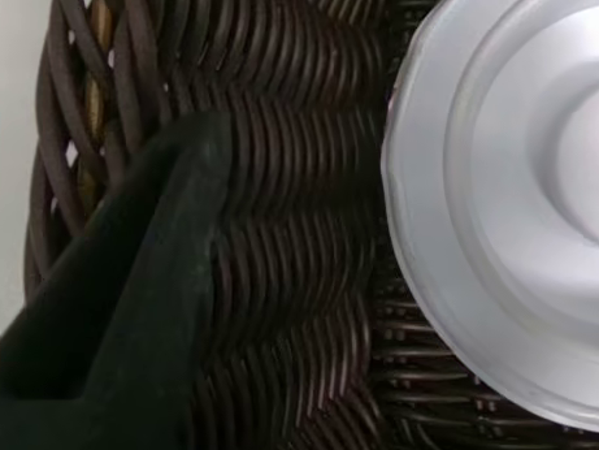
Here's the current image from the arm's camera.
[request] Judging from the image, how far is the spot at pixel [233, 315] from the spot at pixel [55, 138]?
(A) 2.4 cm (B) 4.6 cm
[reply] B
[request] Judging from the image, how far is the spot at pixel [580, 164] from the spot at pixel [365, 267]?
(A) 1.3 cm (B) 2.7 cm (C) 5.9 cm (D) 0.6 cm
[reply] C
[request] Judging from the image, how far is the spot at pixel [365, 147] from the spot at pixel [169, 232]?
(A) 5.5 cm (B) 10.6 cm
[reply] B
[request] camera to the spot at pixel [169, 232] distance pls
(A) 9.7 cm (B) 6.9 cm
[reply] A
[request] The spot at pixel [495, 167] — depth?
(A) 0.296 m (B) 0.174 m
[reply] B
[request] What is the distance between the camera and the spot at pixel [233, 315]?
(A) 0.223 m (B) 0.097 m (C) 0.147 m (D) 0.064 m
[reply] C
